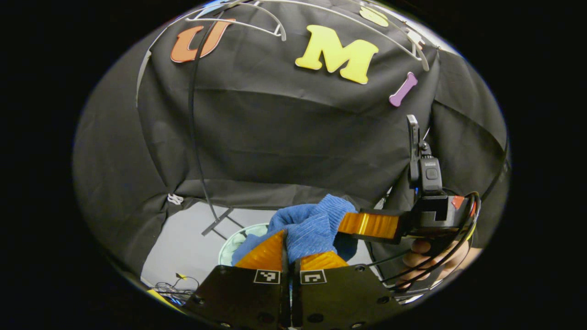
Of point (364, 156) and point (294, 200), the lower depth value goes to point (364, 156).
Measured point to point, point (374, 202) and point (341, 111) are thirty-two inches apart.
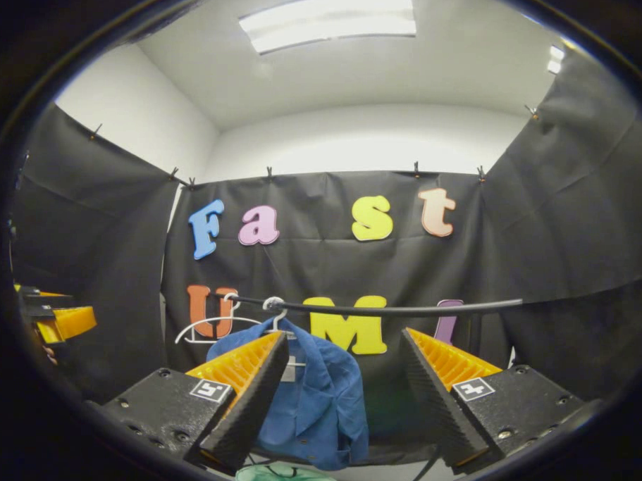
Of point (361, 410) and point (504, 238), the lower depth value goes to point (361, 410).
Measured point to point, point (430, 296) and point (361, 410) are twenty-five inches apart.
